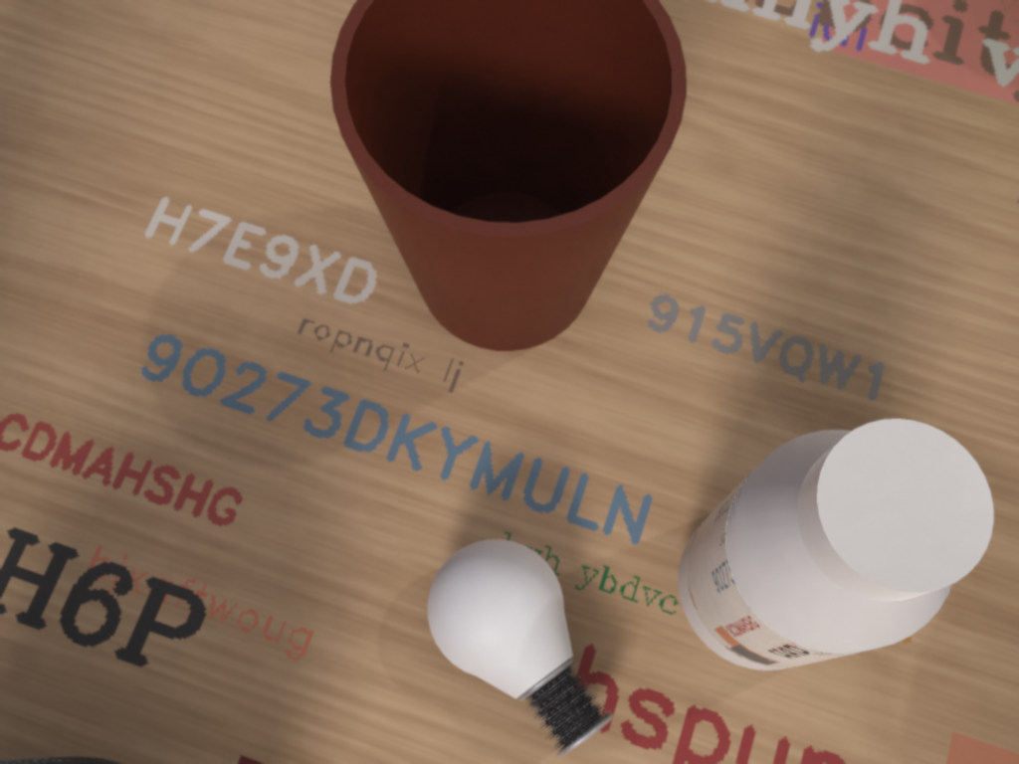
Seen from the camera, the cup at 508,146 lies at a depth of 298 millimeters.
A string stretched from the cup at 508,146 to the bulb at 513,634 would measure 130 millimeters.
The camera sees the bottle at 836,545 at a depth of 184 millimeters.
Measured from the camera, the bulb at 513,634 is 253 millimeters away.
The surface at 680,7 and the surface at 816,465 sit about 197 millimeters from each other.
